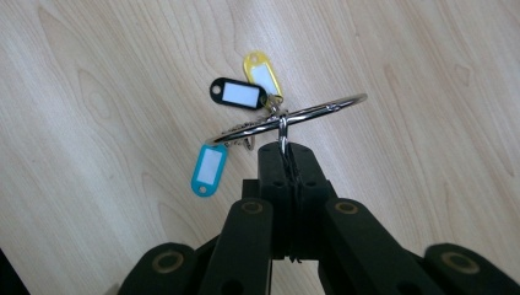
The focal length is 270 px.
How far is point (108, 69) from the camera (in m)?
0.213
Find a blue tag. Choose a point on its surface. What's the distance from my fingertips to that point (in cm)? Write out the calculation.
Where the fingertips would meet: at (280, 167), depth ~ 11.2 cm
Blue tag: at (211, 155), depth ~ 21.3 cm
Forward = object depth - fingertip depth = 21.3 - 11.2 = 10.1 cm
Right of the fingertips ~ -4.7 cm
Down from the fingertips ~ -0.2 cm
Distance = sqrt(forward**2 + right**2 + down**2) = sqrt(10.1**2 + (-4.7)**2 + (-0.2)**2) = 11.1 cm
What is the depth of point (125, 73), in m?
0.214
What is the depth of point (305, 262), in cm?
23.3
